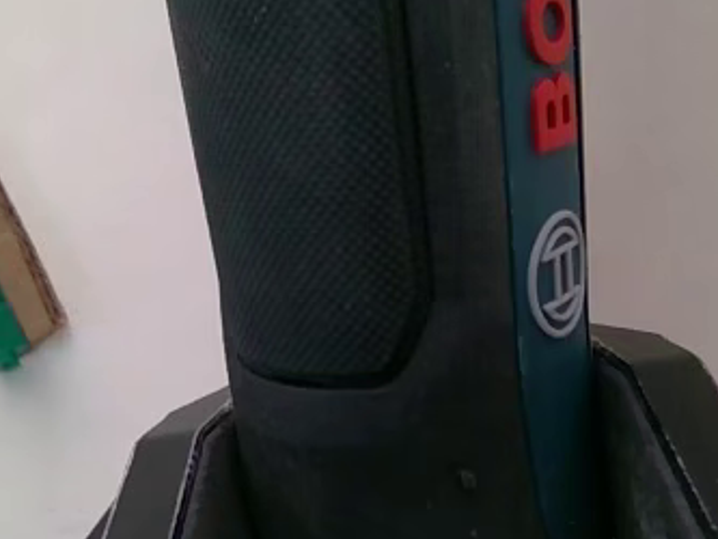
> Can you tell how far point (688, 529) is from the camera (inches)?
roughly 2.4 inches
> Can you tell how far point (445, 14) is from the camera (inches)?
roughly 2.5 inches
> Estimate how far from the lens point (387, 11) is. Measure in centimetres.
roughly 6.3 centimetres
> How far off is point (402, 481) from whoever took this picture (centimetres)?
roughly 7.1 centimetres
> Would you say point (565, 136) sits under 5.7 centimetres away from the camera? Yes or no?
no
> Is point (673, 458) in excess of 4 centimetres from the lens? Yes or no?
yes
